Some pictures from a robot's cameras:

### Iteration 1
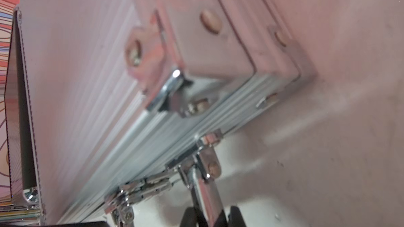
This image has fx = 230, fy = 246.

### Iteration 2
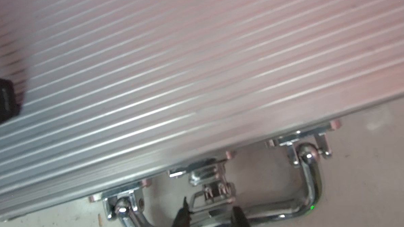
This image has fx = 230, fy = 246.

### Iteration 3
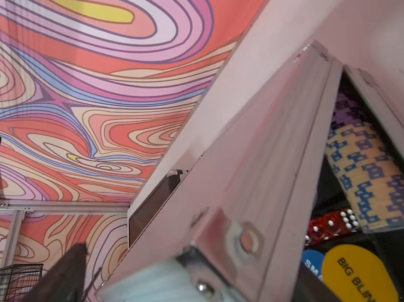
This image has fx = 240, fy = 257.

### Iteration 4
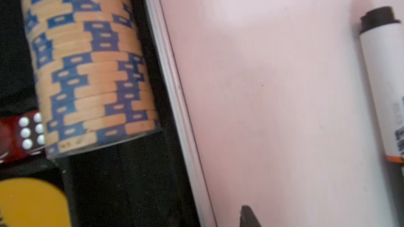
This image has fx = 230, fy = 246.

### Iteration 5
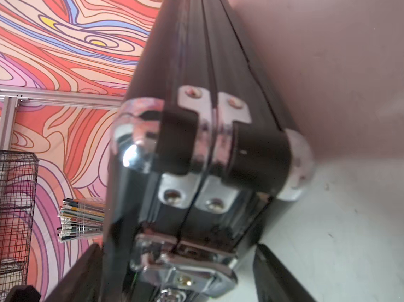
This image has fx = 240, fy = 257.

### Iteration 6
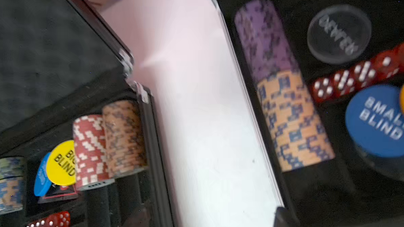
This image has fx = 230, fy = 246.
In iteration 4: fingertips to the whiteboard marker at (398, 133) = 0.086 metres to the right, 0.024 metres up, 0.024 metres forward.
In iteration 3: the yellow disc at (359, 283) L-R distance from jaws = 0.147 metres to the right.
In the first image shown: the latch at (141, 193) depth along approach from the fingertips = 0.025 metres.
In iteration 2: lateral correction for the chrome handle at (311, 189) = 0.055 metres to the right.
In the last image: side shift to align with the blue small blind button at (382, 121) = 0.127 metres to the right.
